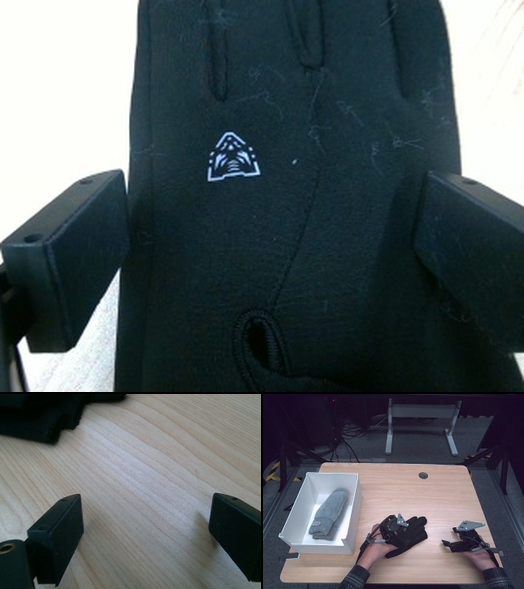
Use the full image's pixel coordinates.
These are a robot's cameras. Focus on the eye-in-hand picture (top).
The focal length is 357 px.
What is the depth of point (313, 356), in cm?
9.1
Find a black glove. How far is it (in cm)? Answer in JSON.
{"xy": [285, 123], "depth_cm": 11.2}
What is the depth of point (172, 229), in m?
0.101
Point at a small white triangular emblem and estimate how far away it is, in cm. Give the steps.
Position in the image: (233, 156)
Edges: (209, 158), (253, 153)
Size in pixels = sqrt((253 - 209)^2 + (158 - 153)^2) = 44 px
Real size: about 1.3 cm
Depth = focal length * real size / size in pixels = 357 * 1.3 / 44 = 10.5 cm
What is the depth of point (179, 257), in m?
0.099
